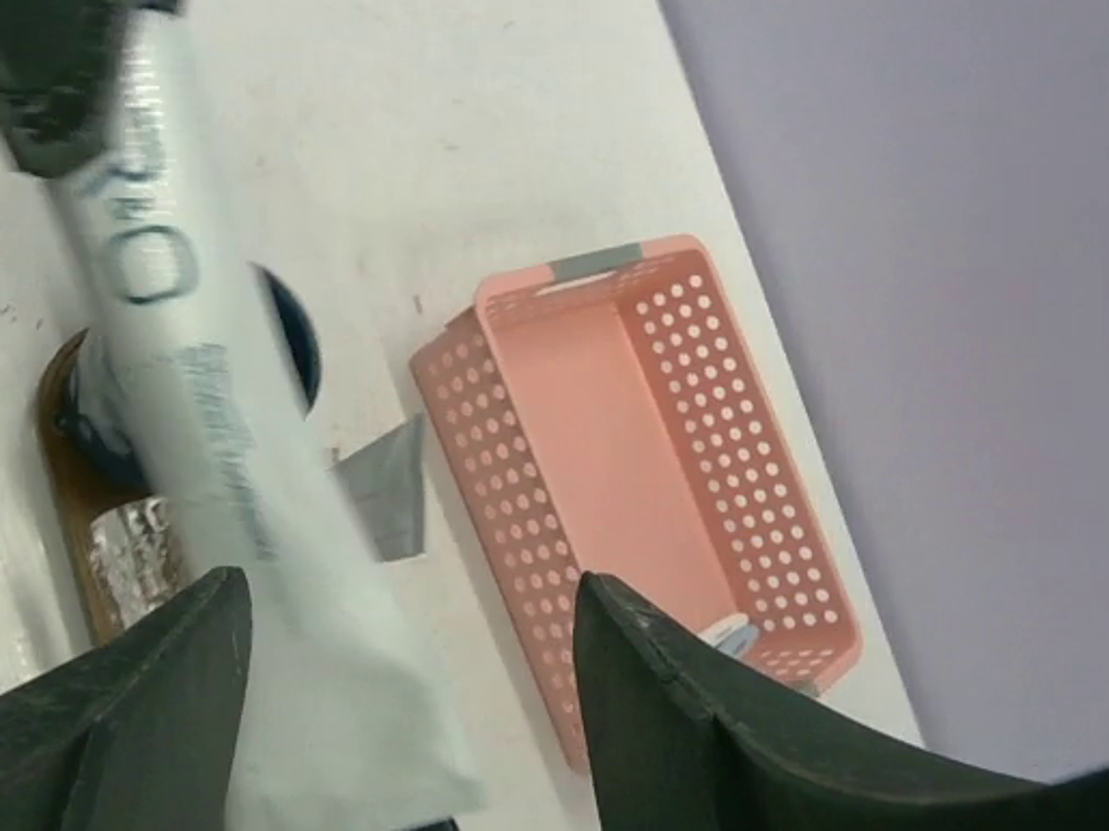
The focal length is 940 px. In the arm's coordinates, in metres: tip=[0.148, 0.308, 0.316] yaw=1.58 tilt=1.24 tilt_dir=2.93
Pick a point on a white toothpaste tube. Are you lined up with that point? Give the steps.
White toothpaste tube: pixel (356, 773)
Where the gripper would land if lowered vertically: (356, 602)
Gap right in the image ≈ 0.008 m
Gap up in the image ≈ -0.029 m
Image right, in the arm's axes = (cos(yaw), sin(yaw)) = (cos(1.58), sin(1.58)) = (-0.009, 1.000)
Image up, in the arm's axes = (-sin(yaw), cos(yaw)) = (-1.000, -0.009)
Move = gap right × image right + gap up × image up = 0.008 × (-0.009, 1.000) + (-0.029) × (-1.000, -0.009) = (0.029, 0.008) m
New position = tip + move = (0.148, 0.308) + (0.029, 0.008) = (0.177, 0.316) m
Distance to move = √(0.029² + 0.008²) = 0.030 m
Lined up (within 0.02 m)? 0.030 ≥ 0.02, so no
